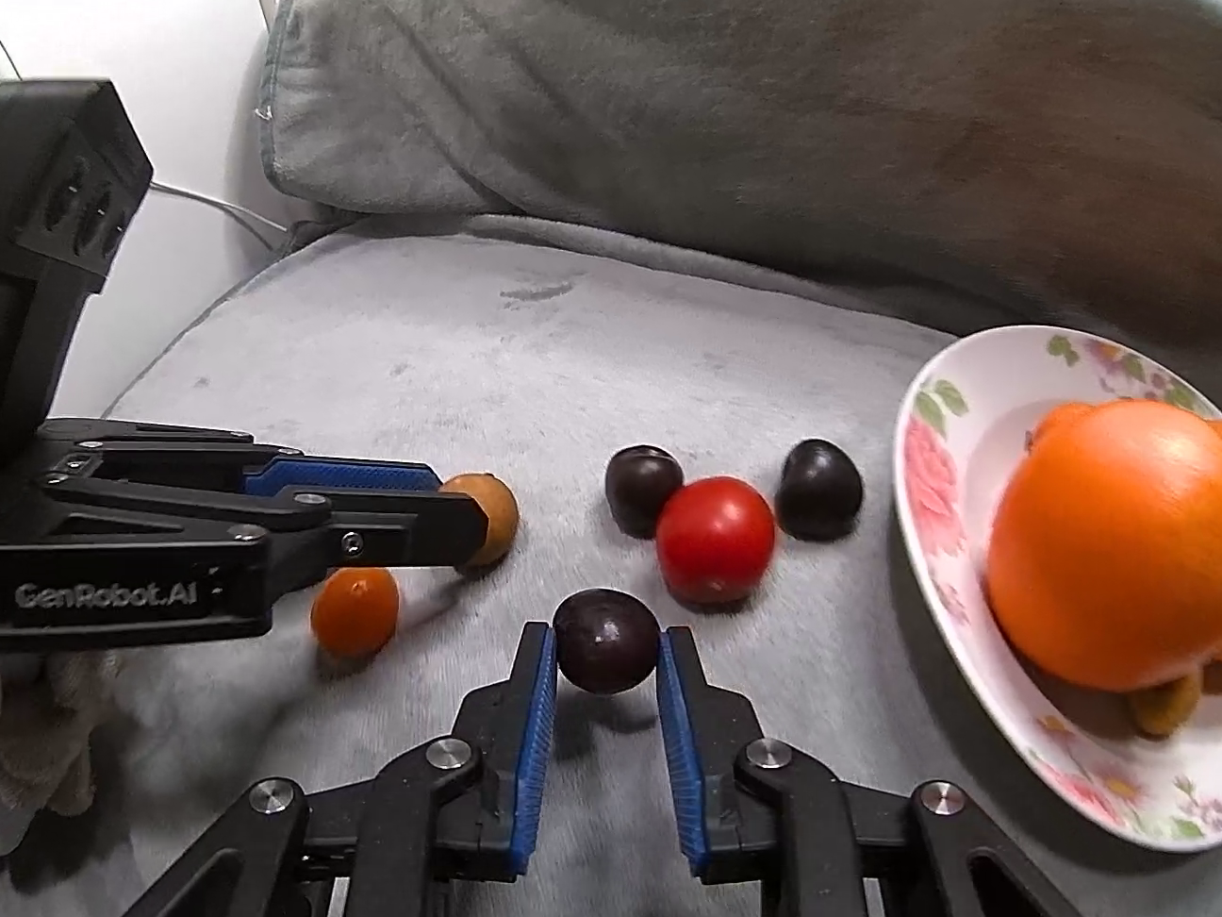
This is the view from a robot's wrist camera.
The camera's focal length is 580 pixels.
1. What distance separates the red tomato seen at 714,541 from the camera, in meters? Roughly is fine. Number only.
0.14
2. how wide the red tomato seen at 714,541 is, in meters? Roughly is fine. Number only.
0.03
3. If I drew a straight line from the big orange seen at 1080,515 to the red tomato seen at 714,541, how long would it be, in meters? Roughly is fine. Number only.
0.08
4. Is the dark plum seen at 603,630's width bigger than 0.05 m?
no
